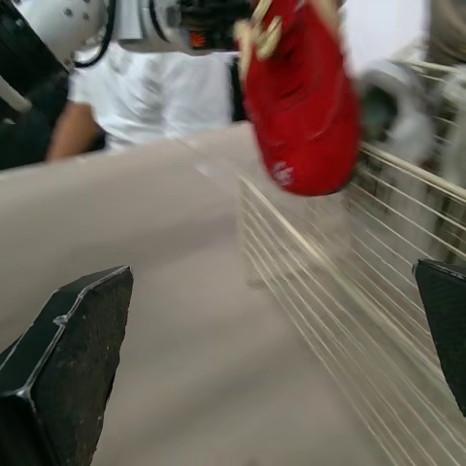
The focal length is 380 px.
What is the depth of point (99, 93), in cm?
93.6
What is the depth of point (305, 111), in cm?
22.3
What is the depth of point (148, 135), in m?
0.910
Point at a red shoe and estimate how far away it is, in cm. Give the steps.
Location: (301, 97)
Opposite edges: (247, 112), (349, 80)
Size in the image = √((349 - 247)² + (112 - 80)²) = 107 px
Physical size ≈ 6.8 cm
Depth = focal length · physical size / size in the image = 380 · 6.8 / 107 = 24.1 cm
